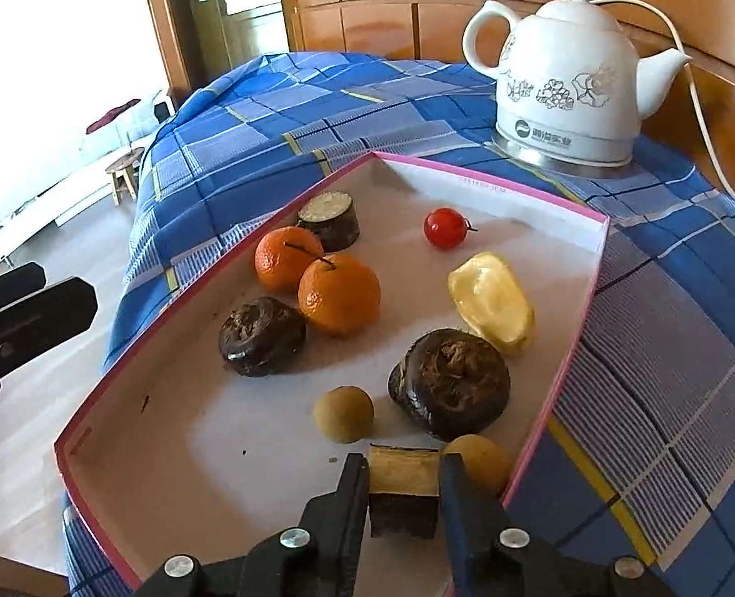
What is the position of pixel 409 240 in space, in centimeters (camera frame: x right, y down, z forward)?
(2.7, -3.9, 25.1)

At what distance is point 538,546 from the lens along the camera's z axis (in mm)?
61

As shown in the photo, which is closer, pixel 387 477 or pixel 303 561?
pixel 303 561

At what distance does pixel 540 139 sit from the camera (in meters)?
0.311

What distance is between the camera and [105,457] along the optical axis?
0.536ft

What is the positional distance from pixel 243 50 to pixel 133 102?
2.120 metres

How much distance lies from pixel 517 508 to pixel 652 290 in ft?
0.568

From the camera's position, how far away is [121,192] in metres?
1.758

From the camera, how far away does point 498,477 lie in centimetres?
11.8

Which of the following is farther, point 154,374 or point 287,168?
point 287,168

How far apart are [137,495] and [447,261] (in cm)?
21.8

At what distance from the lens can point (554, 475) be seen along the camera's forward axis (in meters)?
0.136

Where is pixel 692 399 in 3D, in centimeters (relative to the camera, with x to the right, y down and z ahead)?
(17.6, 4.7, 14.8)

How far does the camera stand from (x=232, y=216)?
0.991ft

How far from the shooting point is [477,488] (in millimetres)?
88

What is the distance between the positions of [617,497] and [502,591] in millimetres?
111

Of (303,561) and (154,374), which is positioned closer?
(303,561)

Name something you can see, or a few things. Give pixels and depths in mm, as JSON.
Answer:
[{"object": "cherry tomato", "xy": [444, 228], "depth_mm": 229}, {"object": "pink-rimmed white tray", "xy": [562, 326], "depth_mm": 186}]
